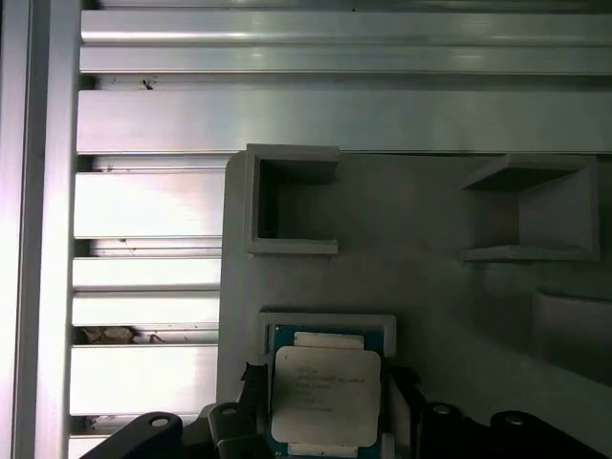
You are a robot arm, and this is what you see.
[request] How far into the scene is the point at x=103, y=267, counting from the camera? [meters] Number only.
[reply] 0.175
[request] How far apart are the point at x=41, y=72 and the cpu at x=325, y=395 in real space, point to point? [meters] Number only.
[reply] 0.198
[request] Which sits in front relative to the camera, the cpu at x=325, y=395 or the point at x=129, y=50?
[reply] cpu at x=325, y=395
[request] Distance of the point at x=129, y=50 relative to the point at x=550, y=333? [meters] Number only.
[reply] 0.233
